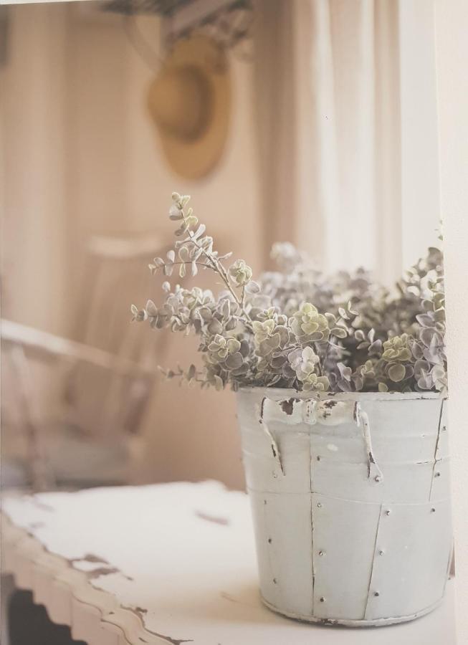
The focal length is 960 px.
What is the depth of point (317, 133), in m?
2.28
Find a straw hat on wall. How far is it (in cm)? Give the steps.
Position in the image: (192, 106)
Opposite edges: (189, 178), (195, 36)
Apparent size = sqrt((195 - 189)^2 + (178 - 36)^2) = 142 px
Actual size: about 35.9 cm
Distance = focal length * actual size / apparent size = 960 * 35.9 / 142 = 242.7 cm
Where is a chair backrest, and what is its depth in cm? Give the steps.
Position in the image: (113, 332)
Opposite edges: (103, 433), (123, 238)
Apparent size = sqrt((123 - 103)^2 + (433 - 238)^2) = 196 px
Actual size: about 47.6 cm
Distance = focal length * actual size / apparent size = 960 * 47.6 / 196 = 233.1 cm
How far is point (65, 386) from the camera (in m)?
2.35
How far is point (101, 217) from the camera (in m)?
2.38
